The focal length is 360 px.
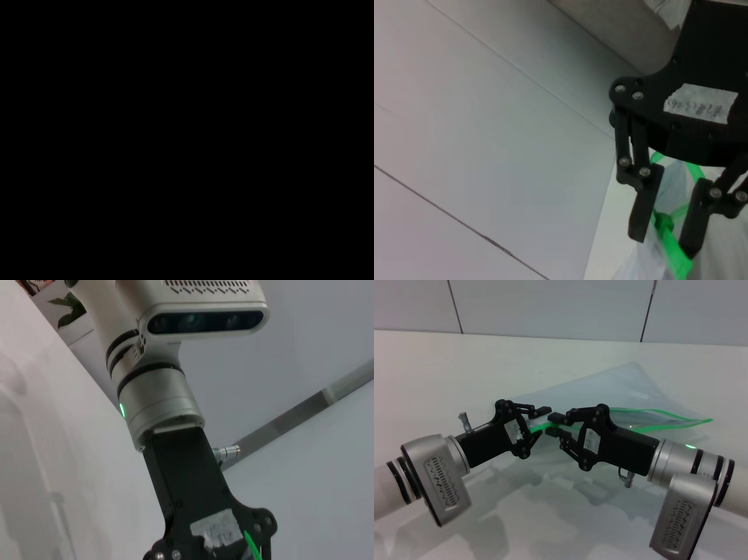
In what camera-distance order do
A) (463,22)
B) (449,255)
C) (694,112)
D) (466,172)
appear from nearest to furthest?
(694,112) → (449,255) → (466,172) → (463,22)

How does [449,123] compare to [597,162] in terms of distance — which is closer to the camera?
[449,123]

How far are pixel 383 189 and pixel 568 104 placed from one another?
1.478ft

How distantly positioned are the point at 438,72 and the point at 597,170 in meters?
0.361

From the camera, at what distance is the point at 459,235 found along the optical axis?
19.42 inches

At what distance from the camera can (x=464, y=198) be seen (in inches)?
20.84

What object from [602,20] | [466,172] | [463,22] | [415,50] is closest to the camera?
[466,172]

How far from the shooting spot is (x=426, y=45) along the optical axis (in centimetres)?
67.6

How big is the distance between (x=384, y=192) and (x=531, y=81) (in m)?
0.412

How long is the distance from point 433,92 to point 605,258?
1.296 feet

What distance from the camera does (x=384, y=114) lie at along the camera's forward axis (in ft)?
1.776

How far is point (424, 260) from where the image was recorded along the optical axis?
1.477ft

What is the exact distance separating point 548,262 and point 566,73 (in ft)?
1.641

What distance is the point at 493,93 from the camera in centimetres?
69.8

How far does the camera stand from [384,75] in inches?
22.98

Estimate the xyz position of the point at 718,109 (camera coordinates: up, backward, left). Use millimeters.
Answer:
(15, -162, -73)

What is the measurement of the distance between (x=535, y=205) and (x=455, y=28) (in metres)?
0.420

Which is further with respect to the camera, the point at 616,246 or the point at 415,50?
the point at 415,50

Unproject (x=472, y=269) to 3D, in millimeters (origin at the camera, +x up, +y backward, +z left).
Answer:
(-170, -477, 112)

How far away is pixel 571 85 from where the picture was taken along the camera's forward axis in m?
0.871

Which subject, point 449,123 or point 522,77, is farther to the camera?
point 522,77

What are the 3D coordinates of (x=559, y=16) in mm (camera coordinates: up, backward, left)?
(369, -1054, -5)

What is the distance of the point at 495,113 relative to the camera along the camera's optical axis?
0.669 m
